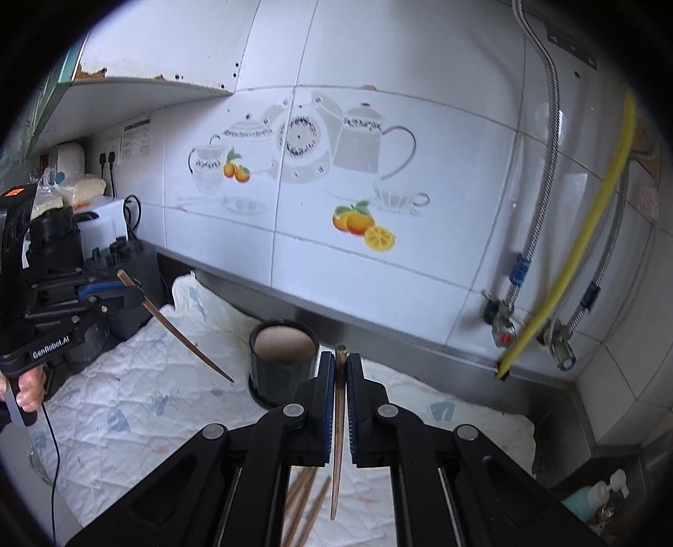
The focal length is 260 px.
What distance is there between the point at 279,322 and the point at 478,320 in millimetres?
319

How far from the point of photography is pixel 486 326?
0.366m

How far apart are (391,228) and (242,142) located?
28.9 centimetres

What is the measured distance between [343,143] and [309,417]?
351mm

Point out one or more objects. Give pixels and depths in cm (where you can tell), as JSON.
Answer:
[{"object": "white quilted cloth", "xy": [139, 396], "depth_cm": 30.9}, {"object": "yellow hose", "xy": [581, 244]}]

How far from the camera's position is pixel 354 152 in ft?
1.069

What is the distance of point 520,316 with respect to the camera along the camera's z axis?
338 mm

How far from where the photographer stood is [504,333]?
0.945 feet

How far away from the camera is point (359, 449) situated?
0.068 meters

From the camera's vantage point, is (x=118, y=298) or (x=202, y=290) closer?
(x=118, y=298)

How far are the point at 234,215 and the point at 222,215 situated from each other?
3.2cm

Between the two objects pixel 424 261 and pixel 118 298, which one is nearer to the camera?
pixel 118 298

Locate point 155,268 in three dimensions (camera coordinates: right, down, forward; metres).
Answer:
(-0.392, -0.049, 0.457)

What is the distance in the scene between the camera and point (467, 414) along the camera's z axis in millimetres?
372

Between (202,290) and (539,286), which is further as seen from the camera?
(202,290)

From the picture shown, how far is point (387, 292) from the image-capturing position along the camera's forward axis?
402mm

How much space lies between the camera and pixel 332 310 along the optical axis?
444 millimetres

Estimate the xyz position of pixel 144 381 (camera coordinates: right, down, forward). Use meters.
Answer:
(-0.335, 0.157, 0.337)
